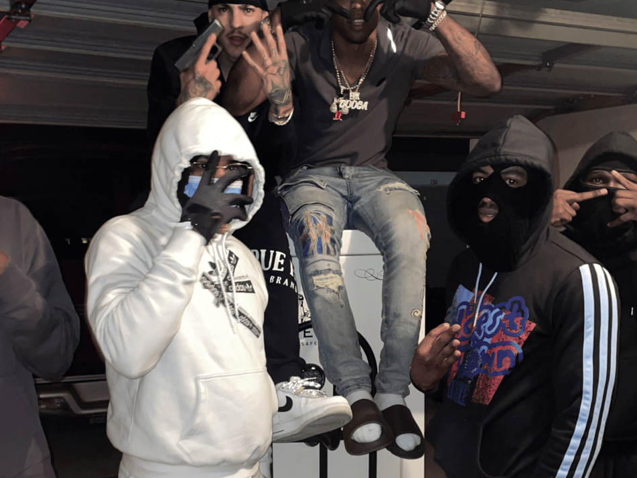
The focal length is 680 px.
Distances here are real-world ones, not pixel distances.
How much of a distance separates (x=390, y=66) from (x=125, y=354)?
1628 millimetres

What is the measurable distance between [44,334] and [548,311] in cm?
155

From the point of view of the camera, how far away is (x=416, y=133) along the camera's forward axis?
7.65 meters

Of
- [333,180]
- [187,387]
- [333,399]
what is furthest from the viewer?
[333,180]

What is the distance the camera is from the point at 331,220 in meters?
2.47

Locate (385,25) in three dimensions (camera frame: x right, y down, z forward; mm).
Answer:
(271, -866, 2740)

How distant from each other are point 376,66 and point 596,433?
1.52m

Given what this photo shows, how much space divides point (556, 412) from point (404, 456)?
51cm

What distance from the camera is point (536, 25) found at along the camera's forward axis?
3.15 meters

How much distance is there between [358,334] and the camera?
265cm

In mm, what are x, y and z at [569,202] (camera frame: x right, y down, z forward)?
(1074, -159, 2951)

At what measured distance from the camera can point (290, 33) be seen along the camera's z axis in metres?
2.68

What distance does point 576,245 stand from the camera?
2.41m

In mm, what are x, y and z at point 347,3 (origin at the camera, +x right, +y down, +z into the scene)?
(111, -889, 2551)

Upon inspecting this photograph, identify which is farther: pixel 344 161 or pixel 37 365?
pixel 344 161

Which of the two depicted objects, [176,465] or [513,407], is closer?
[176,465]

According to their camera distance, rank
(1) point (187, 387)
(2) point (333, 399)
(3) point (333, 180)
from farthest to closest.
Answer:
(3) point (333, 180), (2) point (333, 399), (1) point (187, 387)

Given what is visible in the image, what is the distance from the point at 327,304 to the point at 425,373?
17.0 inches

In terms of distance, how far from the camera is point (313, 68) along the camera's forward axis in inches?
104

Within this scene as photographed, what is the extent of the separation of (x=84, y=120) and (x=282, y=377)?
408cm

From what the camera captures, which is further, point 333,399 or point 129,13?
point 129,13

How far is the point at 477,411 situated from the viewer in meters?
2.33

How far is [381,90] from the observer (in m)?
2.69
